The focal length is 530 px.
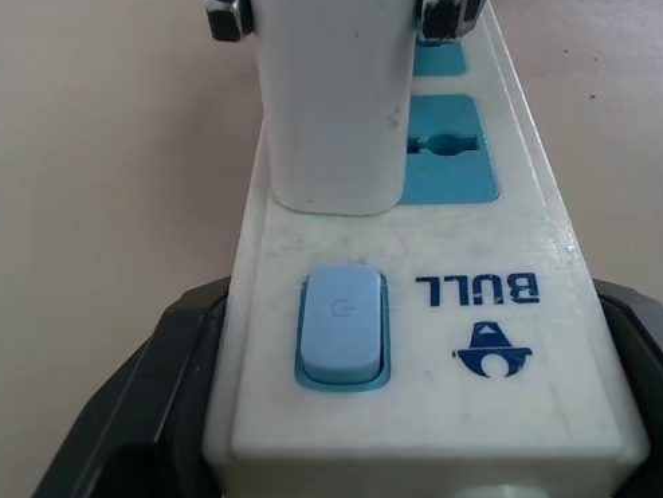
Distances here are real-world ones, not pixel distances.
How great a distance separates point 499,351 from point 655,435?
0.071ft

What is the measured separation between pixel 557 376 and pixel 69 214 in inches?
4.64

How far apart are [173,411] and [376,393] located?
2.6 cm

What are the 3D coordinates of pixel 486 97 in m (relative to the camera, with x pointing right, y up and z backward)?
(0.034, 0.033, -0.114)

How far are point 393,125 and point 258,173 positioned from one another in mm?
33

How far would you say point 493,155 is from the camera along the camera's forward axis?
10.1 centimetres

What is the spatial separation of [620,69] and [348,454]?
0.163 metres

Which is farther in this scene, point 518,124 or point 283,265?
point 518,124

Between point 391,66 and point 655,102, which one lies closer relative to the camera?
point 391,66

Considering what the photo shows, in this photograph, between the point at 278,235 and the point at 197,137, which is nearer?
the point at 278,235

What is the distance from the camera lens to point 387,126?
0.268 feet

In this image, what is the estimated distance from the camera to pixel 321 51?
0.234 ft

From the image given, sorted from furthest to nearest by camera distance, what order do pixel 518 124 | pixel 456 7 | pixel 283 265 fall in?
pixel 518 124 → pixel 283 265 → pixel 456 7

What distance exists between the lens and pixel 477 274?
0.082 meters

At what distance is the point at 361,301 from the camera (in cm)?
7.7

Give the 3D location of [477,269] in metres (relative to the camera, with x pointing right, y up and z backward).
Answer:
(0.023, -0.003, -0.083)

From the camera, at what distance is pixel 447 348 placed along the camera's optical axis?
74 millimetres

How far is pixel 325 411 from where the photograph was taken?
0.225 feet

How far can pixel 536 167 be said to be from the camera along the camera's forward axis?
9.9 centimetres

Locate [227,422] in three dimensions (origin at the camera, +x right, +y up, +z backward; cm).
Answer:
(-1.3, -2.2, -6.9)

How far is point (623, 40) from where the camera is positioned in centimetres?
18.1

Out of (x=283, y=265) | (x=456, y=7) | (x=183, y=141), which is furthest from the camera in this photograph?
(x=183, y=141)

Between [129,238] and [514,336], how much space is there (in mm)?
92
